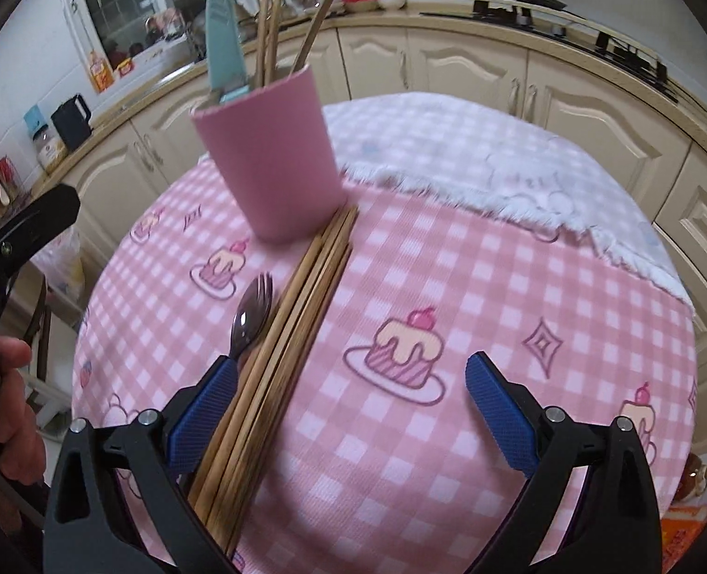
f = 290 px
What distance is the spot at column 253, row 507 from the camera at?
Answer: roughly 10.8 centimeters
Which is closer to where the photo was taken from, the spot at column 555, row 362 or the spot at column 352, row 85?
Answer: the spot at column 555, row 362
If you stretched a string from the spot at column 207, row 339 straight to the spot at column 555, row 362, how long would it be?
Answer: roughly 20.8 centimeters
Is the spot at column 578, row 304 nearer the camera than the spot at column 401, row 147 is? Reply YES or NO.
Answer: YES
